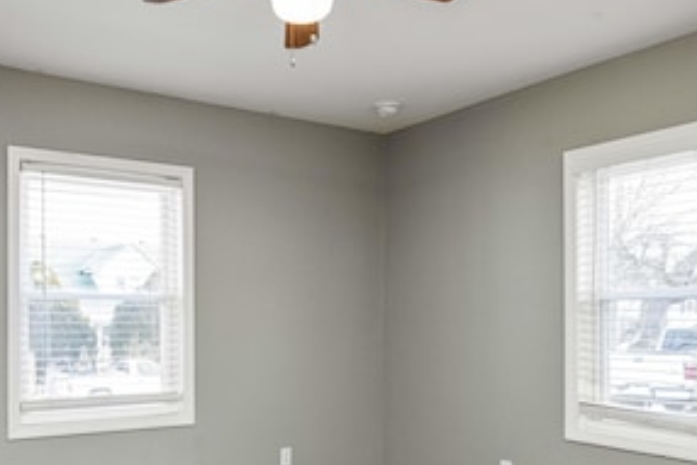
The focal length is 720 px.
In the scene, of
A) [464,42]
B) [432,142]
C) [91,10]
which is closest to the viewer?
[91,10]

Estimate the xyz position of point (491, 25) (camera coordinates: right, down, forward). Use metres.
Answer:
(0.62, -0.91, 3.53)

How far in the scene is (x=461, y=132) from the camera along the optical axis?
15.8 ft

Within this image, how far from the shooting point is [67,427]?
3680mm

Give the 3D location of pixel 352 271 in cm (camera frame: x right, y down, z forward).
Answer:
(1, 29, 510)

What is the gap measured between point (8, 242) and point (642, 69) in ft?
10.9

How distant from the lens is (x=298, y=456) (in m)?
4.65

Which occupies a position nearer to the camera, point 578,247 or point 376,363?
point 578,247

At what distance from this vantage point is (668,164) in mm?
3767

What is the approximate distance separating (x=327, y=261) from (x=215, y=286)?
903mm

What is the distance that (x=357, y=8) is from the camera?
327 cm

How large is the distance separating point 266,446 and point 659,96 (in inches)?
115

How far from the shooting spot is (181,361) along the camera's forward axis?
4.19 metres

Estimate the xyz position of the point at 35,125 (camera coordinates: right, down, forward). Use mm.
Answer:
(-1691, -569, 3800)

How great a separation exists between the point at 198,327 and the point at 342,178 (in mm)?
1530

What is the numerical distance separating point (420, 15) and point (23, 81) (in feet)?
6.82

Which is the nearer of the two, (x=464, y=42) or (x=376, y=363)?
(x=464, y=42)

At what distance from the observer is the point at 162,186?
13.9 ft

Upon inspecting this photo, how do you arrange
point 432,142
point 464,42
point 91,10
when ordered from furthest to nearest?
point 432,142, point 464,42, point 91,10

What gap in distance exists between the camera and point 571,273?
409cm

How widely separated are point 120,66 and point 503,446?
305 cm

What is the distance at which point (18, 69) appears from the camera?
12.4 feet

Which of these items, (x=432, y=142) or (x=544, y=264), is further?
(x=432, y=142)
